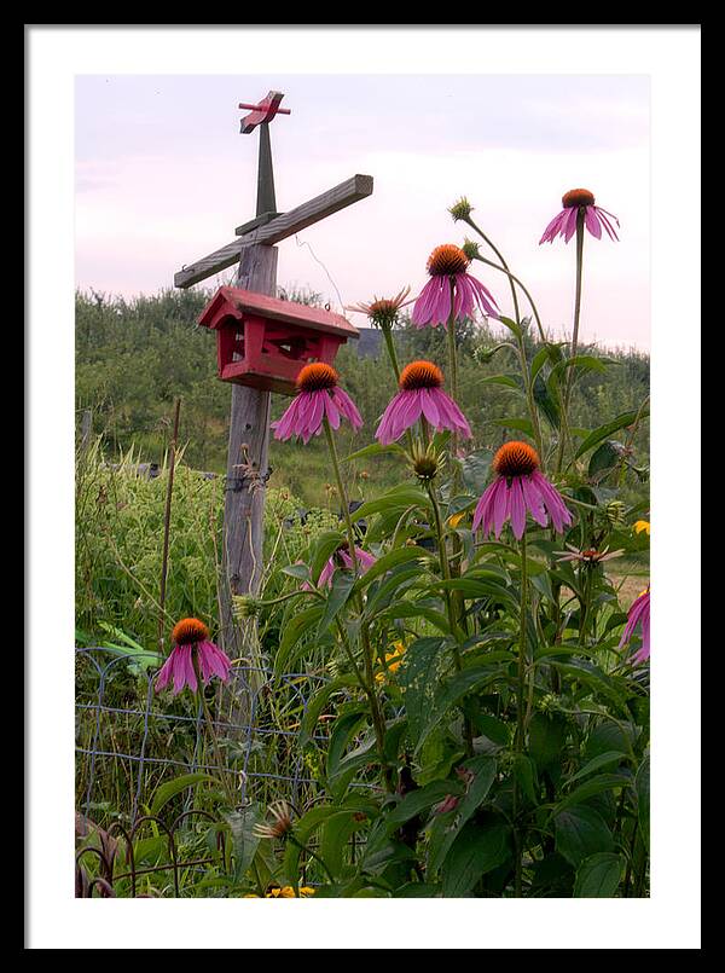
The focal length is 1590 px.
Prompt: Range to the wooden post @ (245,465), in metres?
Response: 2.48 m

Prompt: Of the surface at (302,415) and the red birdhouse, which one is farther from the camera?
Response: the red birdhouse

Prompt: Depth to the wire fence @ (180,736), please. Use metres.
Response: 2.65 m

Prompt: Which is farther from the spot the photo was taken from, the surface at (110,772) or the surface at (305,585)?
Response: the surface at (110,772)

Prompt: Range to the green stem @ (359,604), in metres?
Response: 1.70 m

